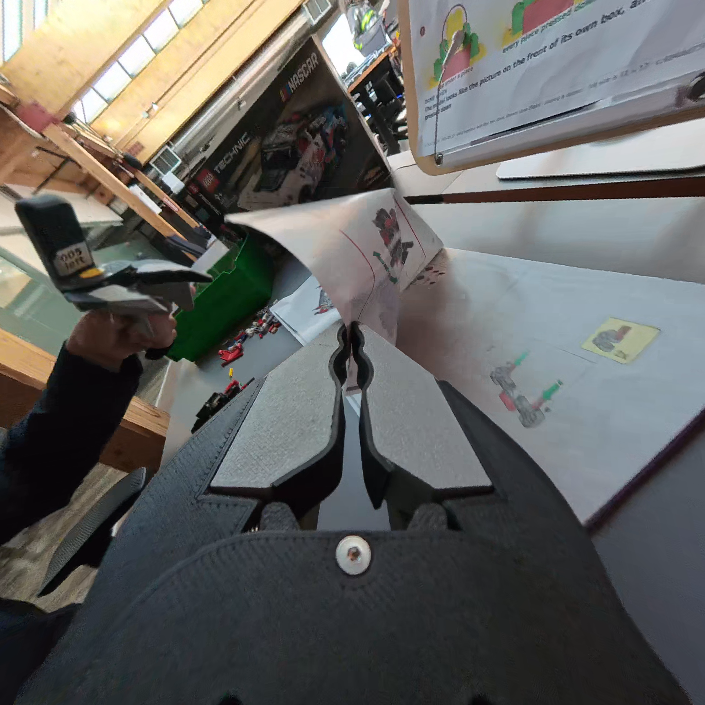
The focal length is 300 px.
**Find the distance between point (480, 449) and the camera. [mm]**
About 73 millimeters.

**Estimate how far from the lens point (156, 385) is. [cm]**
About 406.7 centimeters.

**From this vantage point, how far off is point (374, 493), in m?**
About 0.078 meters.

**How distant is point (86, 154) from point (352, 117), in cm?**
About 538.9 centimeters.

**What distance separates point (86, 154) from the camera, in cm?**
About 397.4 centimeters.

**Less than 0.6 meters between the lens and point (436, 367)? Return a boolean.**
True

